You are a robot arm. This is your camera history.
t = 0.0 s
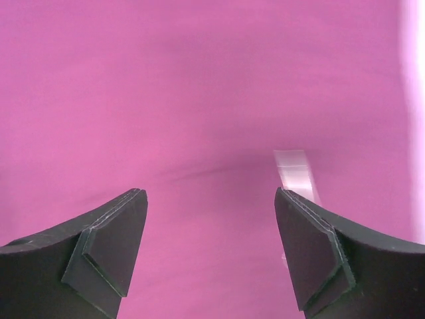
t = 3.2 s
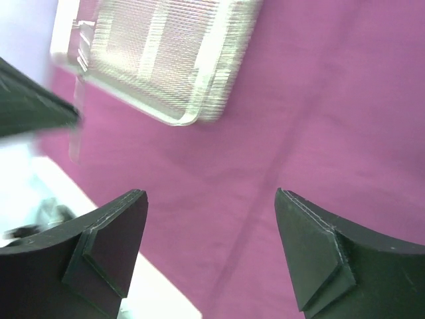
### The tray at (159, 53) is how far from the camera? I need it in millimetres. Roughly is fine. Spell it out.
Four hundred twenty-seven millimetres.

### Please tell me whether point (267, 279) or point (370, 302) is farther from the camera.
Point (267, 279).

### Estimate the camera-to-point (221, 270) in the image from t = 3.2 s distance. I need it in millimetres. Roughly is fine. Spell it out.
Three hundred eighty-one millimetres.

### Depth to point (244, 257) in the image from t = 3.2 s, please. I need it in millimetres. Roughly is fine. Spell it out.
Three hundred sixty-one millimetres.

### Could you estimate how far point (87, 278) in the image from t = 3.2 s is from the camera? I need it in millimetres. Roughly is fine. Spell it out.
Eighty millimetres.

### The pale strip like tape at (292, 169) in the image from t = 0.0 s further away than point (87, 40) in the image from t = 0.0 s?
Yes.

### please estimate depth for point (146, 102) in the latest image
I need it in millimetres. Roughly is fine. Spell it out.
Three hundred eighty-nine millimetres.

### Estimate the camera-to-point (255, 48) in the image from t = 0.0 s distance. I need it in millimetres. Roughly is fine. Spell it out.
Three hundred seventeen millimetres.

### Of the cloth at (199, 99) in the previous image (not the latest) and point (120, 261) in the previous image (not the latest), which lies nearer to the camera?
Point (120, 261) in the previous image (not the latest).

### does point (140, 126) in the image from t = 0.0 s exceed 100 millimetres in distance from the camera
Yes.

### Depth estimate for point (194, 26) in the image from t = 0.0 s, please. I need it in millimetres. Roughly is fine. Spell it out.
Three hundred four millimetres.

